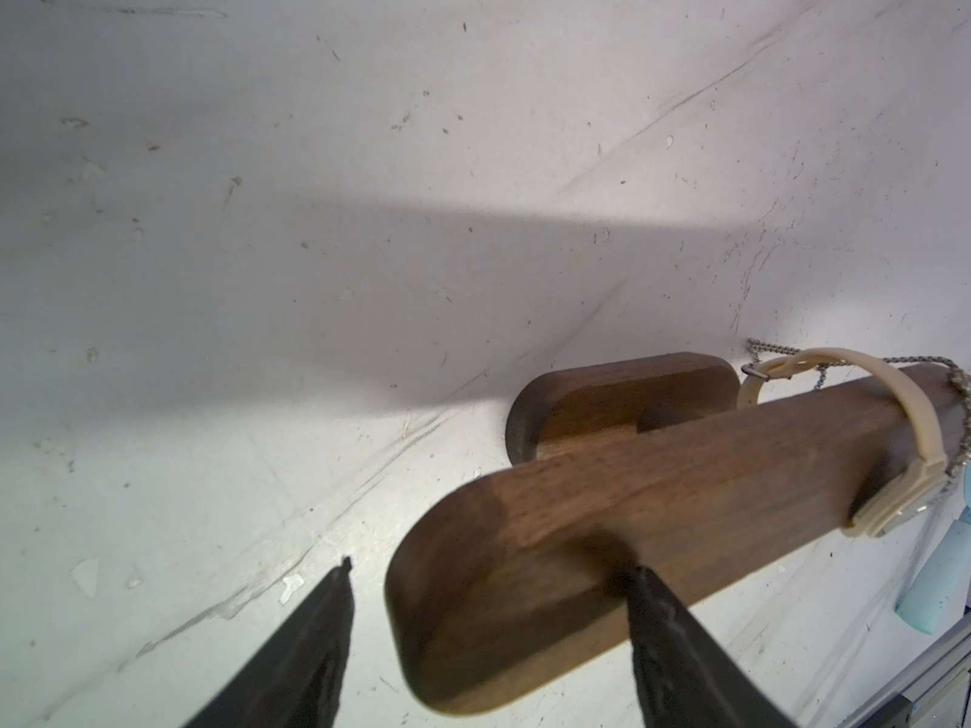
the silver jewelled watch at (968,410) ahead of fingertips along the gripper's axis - 73 mm
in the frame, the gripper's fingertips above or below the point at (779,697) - Above
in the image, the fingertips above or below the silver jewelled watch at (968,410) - Below
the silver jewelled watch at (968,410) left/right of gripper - Right
